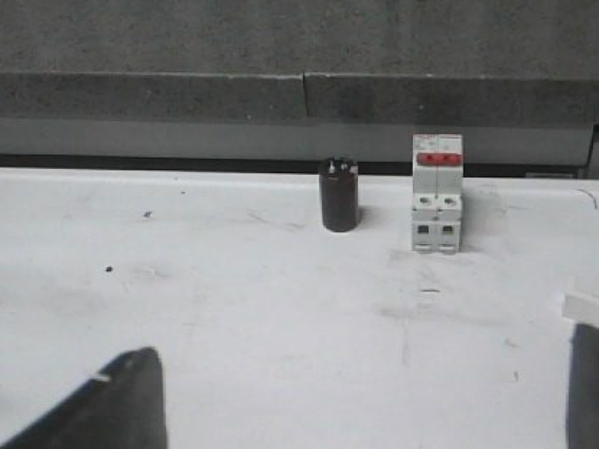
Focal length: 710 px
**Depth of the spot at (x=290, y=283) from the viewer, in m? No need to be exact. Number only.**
0.50

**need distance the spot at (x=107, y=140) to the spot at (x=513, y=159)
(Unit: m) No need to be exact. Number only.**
0.34

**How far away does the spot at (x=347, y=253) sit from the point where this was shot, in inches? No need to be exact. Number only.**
21

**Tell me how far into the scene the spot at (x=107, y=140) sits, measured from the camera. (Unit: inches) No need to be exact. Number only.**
24

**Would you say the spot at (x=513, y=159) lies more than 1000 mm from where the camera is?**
No.

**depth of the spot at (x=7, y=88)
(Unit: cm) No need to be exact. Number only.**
59

